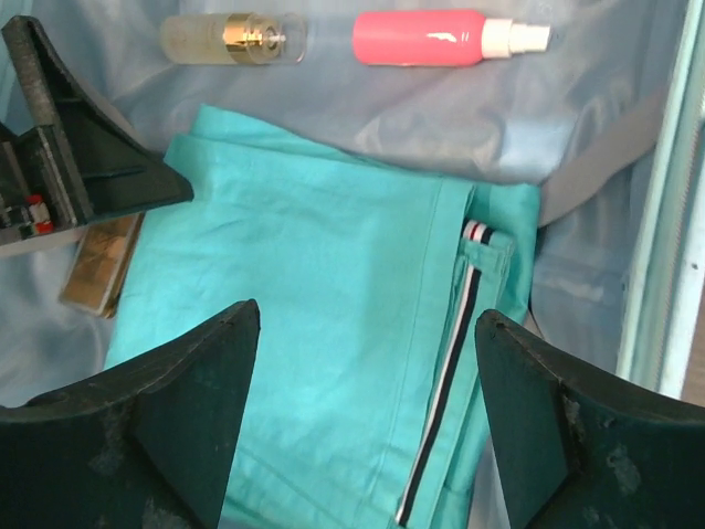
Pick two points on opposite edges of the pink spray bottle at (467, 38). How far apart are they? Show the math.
Actual size ≈ 12.4 cm
Opposite edges: (353, 38), (548, 38)
Size in the image = 548 − 353 = 195 px
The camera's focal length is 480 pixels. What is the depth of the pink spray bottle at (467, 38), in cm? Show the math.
Depth = focal length × actual size ÷ size in the image = 480 × 12.4 ÷ 195 = 30.5 cm
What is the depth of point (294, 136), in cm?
31.2
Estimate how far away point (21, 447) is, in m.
0.05
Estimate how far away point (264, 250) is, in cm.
29.8
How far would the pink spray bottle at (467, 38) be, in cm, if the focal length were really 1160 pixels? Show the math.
Depth = focal length × actual size ÷ size in the image = 1160 × 12.4 ÷ 195 = 73.8 cm
